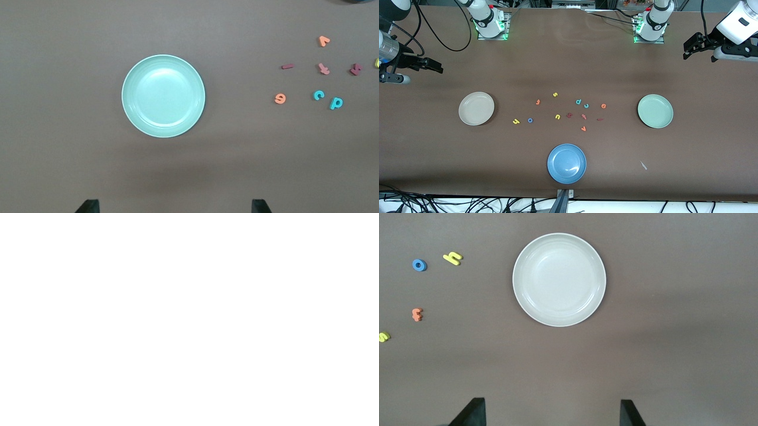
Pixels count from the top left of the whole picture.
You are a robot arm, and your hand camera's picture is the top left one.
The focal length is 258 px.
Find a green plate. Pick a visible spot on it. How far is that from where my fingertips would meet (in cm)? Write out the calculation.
Where the fingertips would meet: pixel (176, 205), depth ≈ 16.4 cm
Green plate: pixel (163, 96), depth ≈ 62.7 cm
Ahead = object depth - fingertip depth = 62.7 - 16.4 = 46.3 cm
Right of the fingertips ≈ -6.0 cm
Down from the fingertips ≈ -9.1 cm
Distance = √(ahead² + right² + down²) = √(46.3² + (-6.0)² + (-9.1)²) = 47.6 cm
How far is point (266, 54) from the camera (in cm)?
62.7
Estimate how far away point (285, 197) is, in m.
0.673
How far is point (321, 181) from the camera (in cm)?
67.0
